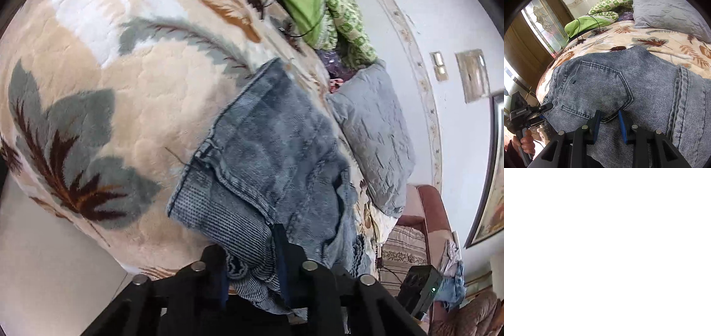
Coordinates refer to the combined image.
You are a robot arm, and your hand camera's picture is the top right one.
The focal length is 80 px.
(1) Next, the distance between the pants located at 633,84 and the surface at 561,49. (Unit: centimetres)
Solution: Roughly 105.6 centimetres.
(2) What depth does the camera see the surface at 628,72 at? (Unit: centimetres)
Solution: It's about 14.6 centimetres away.
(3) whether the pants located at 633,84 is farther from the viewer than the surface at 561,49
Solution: no
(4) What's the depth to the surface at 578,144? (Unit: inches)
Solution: The depth is 2.2 inches.
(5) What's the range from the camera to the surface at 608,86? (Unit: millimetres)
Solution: I'd say 142 millimetres.
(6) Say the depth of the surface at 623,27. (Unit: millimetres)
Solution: It's roughly 368 millimetres from the lens.
